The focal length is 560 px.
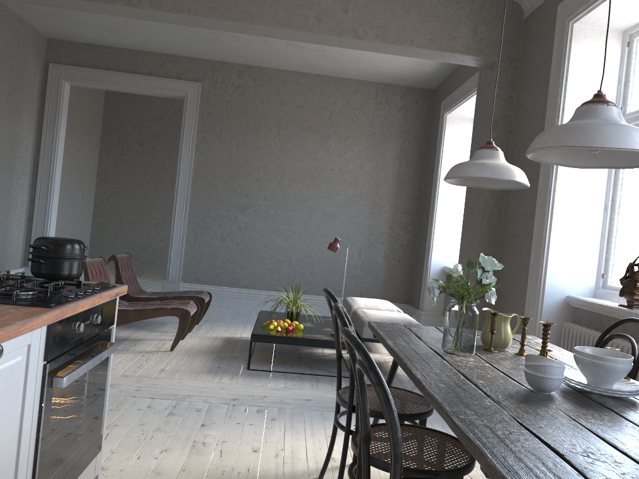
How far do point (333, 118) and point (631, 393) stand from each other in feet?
20.9

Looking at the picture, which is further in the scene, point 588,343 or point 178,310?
point 178,310

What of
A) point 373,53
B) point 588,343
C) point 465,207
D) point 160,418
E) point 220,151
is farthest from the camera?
point 220,151

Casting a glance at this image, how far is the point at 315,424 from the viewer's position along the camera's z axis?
337 cm

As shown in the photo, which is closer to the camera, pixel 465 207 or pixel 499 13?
pixel 499 13

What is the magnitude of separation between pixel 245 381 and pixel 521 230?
2.40 meters

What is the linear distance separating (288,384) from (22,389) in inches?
109

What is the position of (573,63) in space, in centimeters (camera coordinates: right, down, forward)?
(175, -121, 376)

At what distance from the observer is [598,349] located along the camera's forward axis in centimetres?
188

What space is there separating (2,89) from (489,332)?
248 inches

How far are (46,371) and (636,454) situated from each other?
5.14 feet

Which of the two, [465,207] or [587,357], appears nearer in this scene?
[587,357]

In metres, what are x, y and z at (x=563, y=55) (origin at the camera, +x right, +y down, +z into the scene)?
(1.70, -1.28, 3.81)

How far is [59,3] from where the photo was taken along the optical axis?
4.59 meters

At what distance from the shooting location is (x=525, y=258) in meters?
4.14

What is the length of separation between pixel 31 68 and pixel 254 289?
393 centimetres

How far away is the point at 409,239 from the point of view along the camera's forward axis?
7723 millimetres

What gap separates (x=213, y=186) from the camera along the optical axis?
7.56 meters

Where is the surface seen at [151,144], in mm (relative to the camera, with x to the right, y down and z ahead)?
(-2914, -1651, 9811)

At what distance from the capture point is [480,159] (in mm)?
2421

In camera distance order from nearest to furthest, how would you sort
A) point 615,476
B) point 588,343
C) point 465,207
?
point 615,476 → point 588,343 → point 465,207

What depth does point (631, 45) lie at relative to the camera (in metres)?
3.72

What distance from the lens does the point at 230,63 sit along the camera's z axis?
754 centimetres
